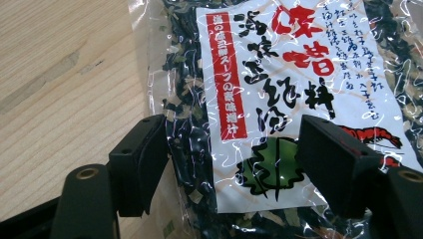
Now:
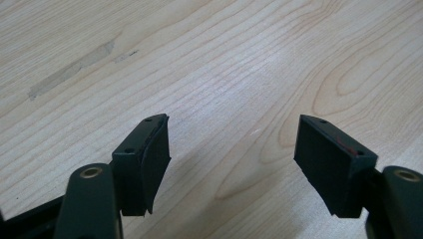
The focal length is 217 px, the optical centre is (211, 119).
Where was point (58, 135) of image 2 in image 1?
[25, 155]
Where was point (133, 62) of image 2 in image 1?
[99, 72]
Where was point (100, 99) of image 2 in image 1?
[67, 113]
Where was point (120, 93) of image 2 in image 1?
[87, 105]
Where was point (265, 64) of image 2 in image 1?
hidden
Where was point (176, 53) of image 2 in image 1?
[143, 60]
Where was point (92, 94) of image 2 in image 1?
[58, 108]
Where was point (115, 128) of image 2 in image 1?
[84, 143]
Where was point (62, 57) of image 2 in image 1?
[24, 71]
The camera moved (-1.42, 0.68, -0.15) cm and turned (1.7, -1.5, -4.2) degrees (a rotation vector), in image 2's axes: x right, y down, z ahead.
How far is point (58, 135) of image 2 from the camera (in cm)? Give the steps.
Same point in image 1: (25, 155)
Lens distortion: small
Corrected for the turn = (25, 155) rotated by (-1.7, 1.5, 4.2) degrees = (32, 147)
Disparity in x = 32 − 58 = -26 px
Pixels from centre = 32 − 211 = -179 px
Depth = (focal length × move right − pixels from centre × move ahead) ÷ disparity = (217 × (-1.42) − (-179) × (-0.15)) ÷ (-26) = (-308.14 − 26.85) ÷ (-26) = -334.99 ÷ (-26) = 12.9 cm
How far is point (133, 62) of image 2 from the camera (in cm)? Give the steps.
Same point in image 1: (99, 72)
Lens distortion: small
Corrected for the turn = (99, 72) rotated by (-1.7, 1.5, 4.2) degrees = (110, 72)
Disparity in x = 110 − 133 = -23 px
Pixels from centre = 110 − 211 = -101 px
Depth = (focal length × move right − pixels from centre × move ahead) ÷ disparity = (217 × (-1.42) − (-101) × (-0.15)) ÷ (-23) = (-308.14 − 15.15) ÷ (-23) = -323.29 ÷ (-23) = 14.1 cm
